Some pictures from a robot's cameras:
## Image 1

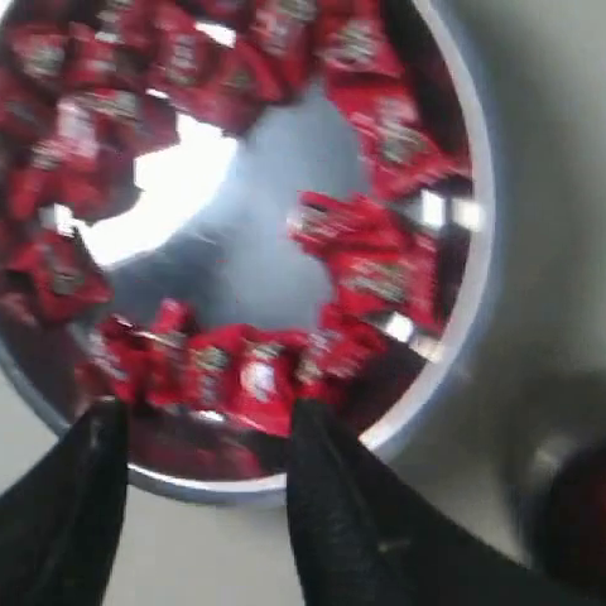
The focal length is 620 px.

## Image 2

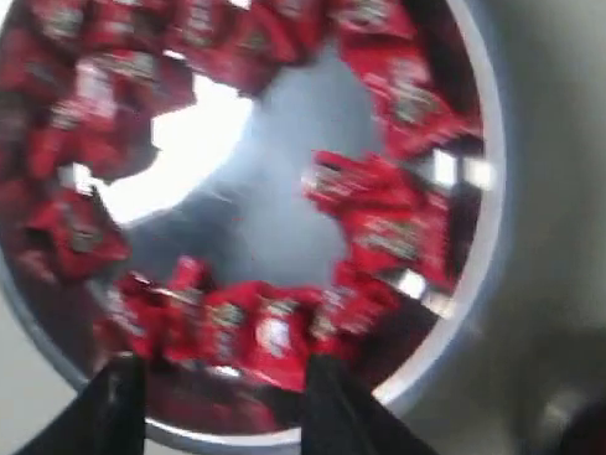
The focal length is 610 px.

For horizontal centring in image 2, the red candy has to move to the right.
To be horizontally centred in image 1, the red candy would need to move right.
